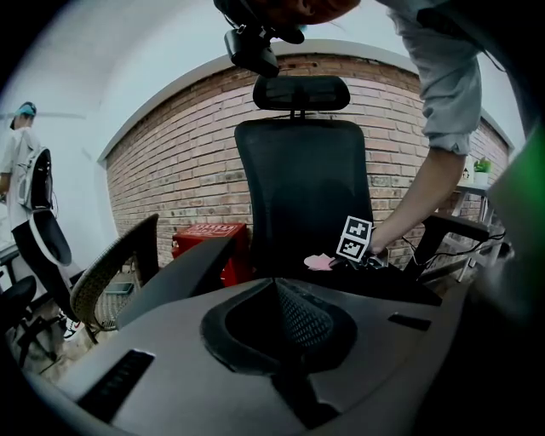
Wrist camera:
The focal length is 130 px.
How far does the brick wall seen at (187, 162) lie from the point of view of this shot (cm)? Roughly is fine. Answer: 67 centimetres
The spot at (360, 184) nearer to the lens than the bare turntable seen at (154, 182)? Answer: I can't tell, because I don't see any bare turntable.
